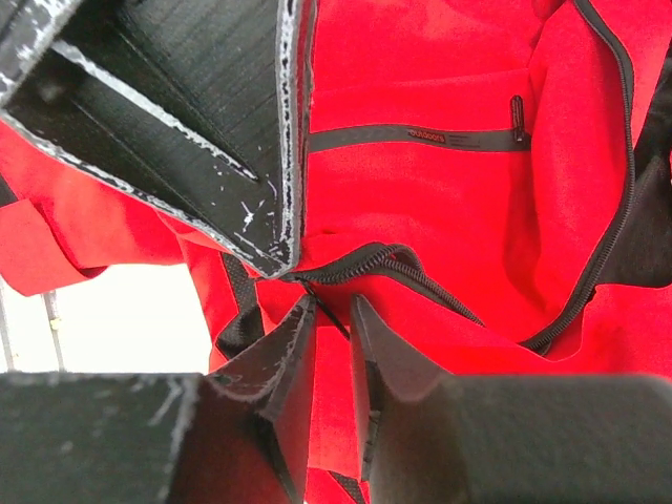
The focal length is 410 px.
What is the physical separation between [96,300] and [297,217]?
0.220 meters

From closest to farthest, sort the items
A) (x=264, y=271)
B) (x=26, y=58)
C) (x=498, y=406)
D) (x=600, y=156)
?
(x=498, y=406)
(x=26, y=58)
(x=264, y=271)
(x=600, y=156)

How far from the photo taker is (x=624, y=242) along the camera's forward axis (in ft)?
0.970

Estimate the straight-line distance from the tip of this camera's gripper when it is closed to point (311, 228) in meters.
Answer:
0.129

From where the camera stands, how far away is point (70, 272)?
0.808 ft

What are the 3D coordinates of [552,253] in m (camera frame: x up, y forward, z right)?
(0.001, 0.271, 0.143)

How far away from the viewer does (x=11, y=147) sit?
242 mm

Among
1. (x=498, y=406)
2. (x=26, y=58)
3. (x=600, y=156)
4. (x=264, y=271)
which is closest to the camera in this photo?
(x=498, y=406)

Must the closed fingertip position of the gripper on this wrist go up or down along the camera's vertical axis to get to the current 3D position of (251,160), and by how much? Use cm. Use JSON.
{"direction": "up", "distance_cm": 4.1}

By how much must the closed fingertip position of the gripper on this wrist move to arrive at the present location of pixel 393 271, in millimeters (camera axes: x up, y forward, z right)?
(12, 1, 22)

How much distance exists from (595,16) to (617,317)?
206mm

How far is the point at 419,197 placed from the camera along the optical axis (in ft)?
0.953

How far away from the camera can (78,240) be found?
0.247 m

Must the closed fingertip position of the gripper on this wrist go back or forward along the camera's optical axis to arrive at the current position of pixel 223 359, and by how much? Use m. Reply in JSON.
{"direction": "forward", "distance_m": 0.105}

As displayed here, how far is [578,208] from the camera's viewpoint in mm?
260

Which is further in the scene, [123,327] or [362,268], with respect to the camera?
[123,327]

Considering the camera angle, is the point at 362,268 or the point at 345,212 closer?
the point at 362,268

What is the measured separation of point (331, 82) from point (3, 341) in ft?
0.918

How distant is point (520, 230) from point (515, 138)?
0.229ft

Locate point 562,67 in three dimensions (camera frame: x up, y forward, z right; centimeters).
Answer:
(12.8, 27.7, 15.4)

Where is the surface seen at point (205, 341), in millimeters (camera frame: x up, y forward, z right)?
(-58, 275, -89)

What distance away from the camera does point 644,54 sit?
0.811 ft

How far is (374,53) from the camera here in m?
0.298

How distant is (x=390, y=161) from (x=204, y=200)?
0.665ft

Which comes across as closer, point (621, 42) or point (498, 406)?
point (498, 406)

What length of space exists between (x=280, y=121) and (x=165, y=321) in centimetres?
22.2

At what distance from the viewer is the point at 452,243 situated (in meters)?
0.288
